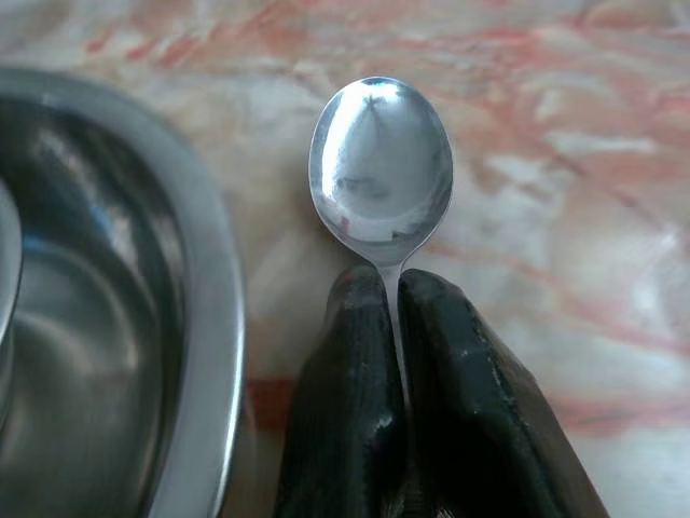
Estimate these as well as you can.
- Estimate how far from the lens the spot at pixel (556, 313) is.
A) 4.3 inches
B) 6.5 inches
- A
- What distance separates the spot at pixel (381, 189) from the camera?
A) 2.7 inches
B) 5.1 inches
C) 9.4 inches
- B
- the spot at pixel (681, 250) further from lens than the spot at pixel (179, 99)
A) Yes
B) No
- B
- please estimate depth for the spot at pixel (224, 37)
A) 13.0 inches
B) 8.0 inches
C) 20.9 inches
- B
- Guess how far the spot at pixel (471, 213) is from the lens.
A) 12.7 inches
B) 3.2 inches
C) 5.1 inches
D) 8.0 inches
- C
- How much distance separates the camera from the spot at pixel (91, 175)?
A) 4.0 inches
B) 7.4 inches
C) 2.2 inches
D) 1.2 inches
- A
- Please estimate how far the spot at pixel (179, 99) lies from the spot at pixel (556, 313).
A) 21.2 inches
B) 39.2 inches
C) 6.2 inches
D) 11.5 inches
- C
